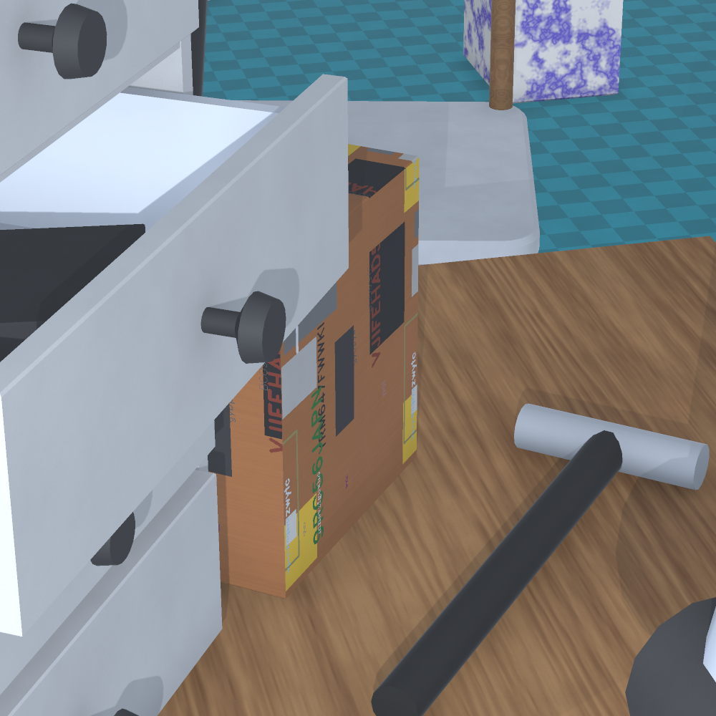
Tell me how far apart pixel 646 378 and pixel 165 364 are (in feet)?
2.033

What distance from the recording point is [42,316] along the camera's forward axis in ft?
2.879

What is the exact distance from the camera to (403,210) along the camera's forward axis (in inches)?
46.95

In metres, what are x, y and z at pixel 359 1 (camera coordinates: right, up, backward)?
(0.002, 0.722, -4.445)

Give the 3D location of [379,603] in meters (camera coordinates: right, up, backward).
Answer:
(0.011, -0.128, -1.147)

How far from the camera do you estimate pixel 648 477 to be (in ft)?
4.112

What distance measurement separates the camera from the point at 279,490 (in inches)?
44.12

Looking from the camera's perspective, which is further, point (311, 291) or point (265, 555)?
point (265, 555)

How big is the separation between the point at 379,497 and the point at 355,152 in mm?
197

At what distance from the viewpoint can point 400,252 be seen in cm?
120.0

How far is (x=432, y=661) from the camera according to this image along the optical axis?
1059 mm

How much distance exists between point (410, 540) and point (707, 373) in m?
0.275

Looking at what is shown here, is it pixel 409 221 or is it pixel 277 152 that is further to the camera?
pixel 409 221

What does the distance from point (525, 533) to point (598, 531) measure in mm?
66

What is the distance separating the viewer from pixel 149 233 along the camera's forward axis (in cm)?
79.7

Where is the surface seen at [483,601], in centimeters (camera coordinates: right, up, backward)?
(6.3, -12.3, -110.5)

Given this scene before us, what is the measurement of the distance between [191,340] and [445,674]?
0.997 feet

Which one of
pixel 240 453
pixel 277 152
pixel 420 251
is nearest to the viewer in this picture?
pixel 277 152

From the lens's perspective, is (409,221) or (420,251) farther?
(420,251)

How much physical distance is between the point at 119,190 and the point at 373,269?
0.685ft

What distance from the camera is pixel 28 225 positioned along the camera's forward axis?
1.026 meters

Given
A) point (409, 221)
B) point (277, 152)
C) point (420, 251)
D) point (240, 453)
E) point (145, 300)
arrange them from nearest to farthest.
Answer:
point (145, 300) → point (277, 152) → point (240, 453) → point (409, 221) → point (420, 251)

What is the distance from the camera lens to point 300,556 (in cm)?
115.6
